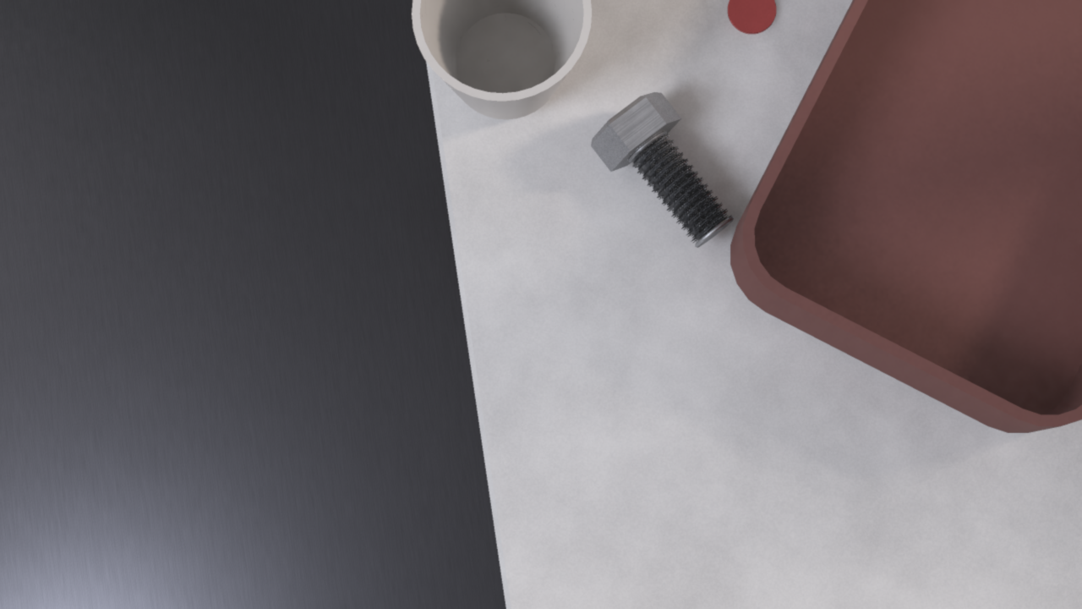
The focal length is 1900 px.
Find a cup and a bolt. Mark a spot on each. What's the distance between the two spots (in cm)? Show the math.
Cup: pixel (502, 49), depth ~ 78.2 cm
Bolt: pixel (660, 163), depth ~ 75.8 cm
Gap in the image plane ~ 8.0 cm
Depth gap = 78.2 - 75.8 = 2.4 cm
Distance = sqrt(gap in the image plane**2 + depth gap**2) = sqrt(8.0**2 + 2.4**2) = 8.4 cm
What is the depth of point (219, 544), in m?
1.58
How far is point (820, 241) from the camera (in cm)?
77.2
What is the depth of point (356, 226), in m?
1.61
